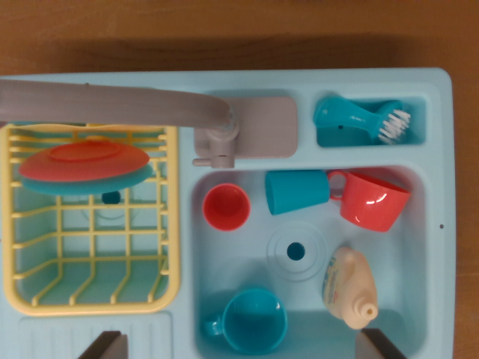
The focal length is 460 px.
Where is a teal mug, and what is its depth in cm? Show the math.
Position in the image: (253, 320)
Edge pixels: (228, 344), (280, 301)
Size in the image = sqrt((280 - 228)^2 + (344 - 301)^2) = 67 px
Real size: about 5.9 cm
Distance = focal length * real size / size in the image = 460 * 5.9 / 67 = 40.5 cm
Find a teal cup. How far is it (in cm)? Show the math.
Position in the image: (297, 190)
Edge pixels: (266, 194), (327, 182)
Size in the image = sqrt((327 - 266)^2 + (194 - 182)^2) = 62 px
Real size: about 5.7 cm
Distance = focal length * real size / size in the image = 460 * 5.7 / 62 = 42.3 cm
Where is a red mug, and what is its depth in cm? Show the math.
Position in the image: (372, 199)
Edge pixels: (357, 225), (373, 178)
Size in the image = sqrt((373 - 357)^2 + (225 - 178)^2) = 50 px
Real size: about 4.4 cm
Distance = focal length * real size / size in the image = 460 * 4.4 / 50 = 40.5 cm
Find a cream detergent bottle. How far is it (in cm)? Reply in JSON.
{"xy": [349, 285], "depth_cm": 37.9}
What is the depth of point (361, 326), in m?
0.366
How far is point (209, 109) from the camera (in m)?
0.237
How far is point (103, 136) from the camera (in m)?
0.400
